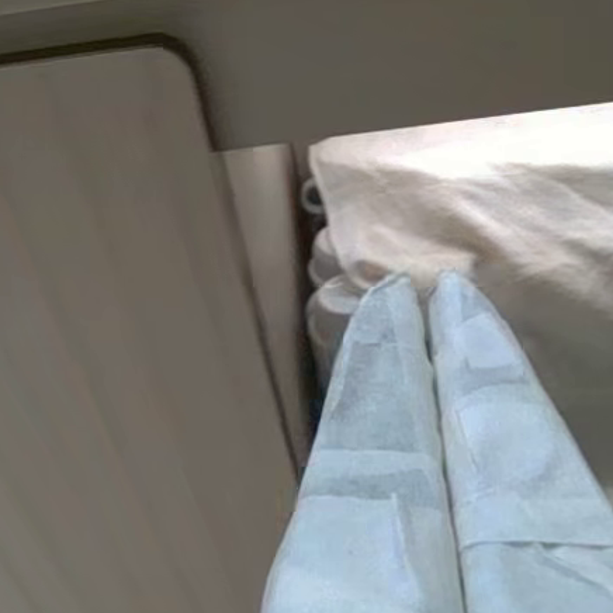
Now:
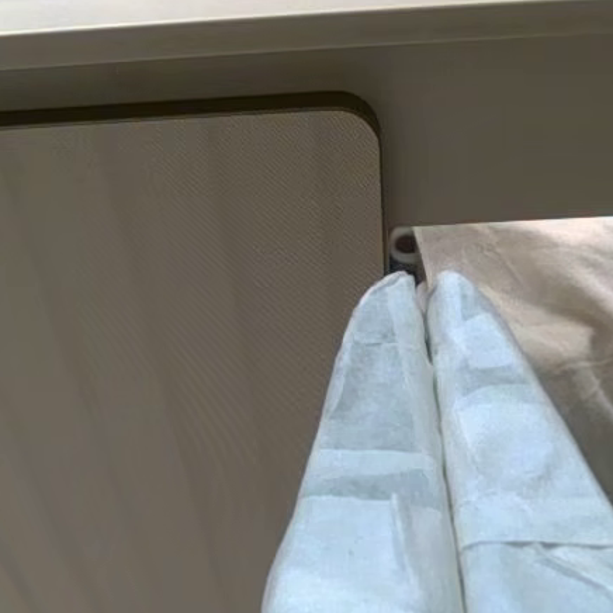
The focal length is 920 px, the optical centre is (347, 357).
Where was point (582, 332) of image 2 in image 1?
[465, 257]
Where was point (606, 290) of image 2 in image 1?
[485, 218]
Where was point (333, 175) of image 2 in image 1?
[158, 105]
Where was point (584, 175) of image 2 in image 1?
[377, 93]
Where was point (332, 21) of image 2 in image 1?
out of view
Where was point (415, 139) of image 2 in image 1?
[227, 72]
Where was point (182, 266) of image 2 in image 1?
[49, 195]
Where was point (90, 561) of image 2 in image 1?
[24, 478]
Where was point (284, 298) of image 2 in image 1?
[140, 218]
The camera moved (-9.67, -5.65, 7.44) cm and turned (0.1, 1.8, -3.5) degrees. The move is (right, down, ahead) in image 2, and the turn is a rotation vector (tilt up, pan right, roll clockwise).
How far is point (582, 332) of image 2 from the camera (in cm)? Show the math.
Same point in image 1: (465, 257)
Lens distortion: small
With the camera's turn undone = (465, 257) rotated by (-0.1, -1.8, 3.5) degrees = (442, 265)
Shift in x = 442 − 582 = -140 px
Pixels from centre = 442 − 347 = 95 px
Depth = (focal length × move right − pixels from centre × move ahead) / shift = (920 × (-9.67) − 95 × 7.44) / (-140) = (-8896.4 − 706.8) / (-140) = -9603.2 / (-140) = 68.6 cm
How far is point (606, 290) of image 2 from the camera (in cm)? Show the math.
Same point in image 1: (485, 218)
Lens distortion: small
With the camera's turn undone = (485, 218) rotated by (-0.1, -1.8, 3.5) degrees = (464, 228)
Shift in x = 464 − 606 = -142 px
Pixels from centre = 464 − 347 = 117 px
Depth = (focal length × move right − pixels from centre × move ahead) / shift = (920 × (-9.67) − 117 × 7.44) / (-142) = (-8896.4 − 870.48) / (-142) = -9766.88 / (-142) = 68.8 cm
